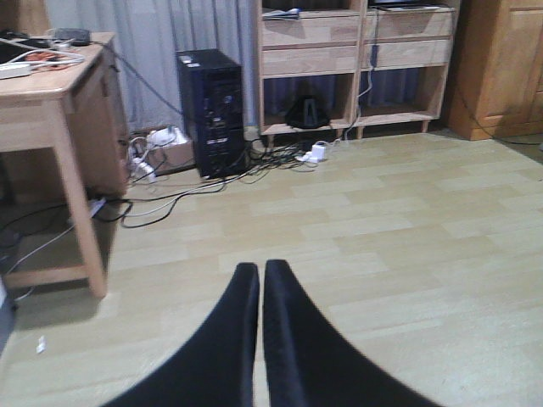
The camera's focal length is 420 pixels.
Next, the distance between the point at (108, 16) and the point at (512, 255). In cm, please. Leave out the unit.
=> 234
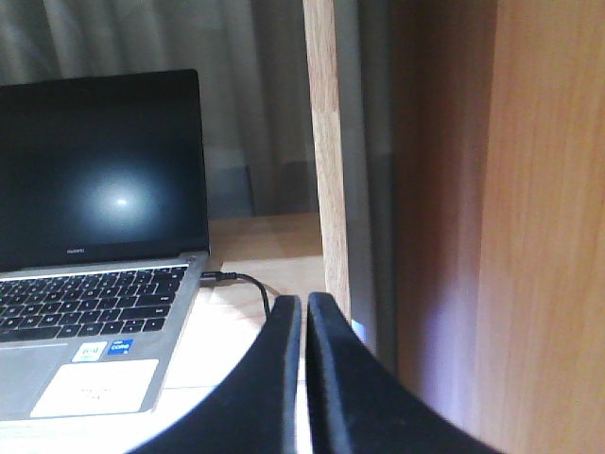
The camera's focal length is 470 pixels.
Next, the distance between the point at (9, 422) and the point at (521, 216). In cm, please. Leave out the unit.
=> 39
